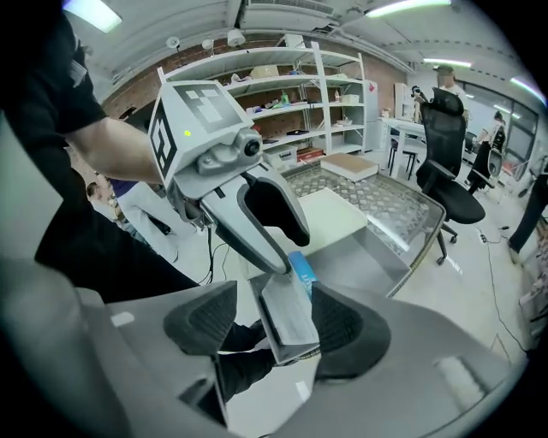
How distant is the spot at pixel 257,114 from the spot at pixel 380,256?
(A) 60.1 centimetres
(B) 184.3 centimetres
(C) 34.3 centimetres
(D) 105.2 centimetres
(B) 184.3 centimetres
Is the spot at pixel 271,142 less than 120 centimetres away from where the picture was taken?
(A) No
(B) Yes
(A) No
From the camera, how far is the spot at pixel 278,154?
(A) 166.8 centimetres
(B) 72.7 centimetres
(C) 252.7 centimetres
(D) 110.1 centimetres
(A) 166.8 centimetres
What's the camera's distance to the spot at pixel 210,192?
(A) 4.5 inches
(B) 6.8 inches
(A) 4.5 inches
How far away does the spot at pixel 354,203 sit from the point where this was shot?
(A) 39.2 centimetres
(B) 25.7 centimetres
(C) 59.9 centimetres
(A) 39.2 centimetres
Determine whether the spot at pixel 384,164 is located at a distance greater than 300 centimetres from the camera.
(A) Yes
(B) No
(B) No
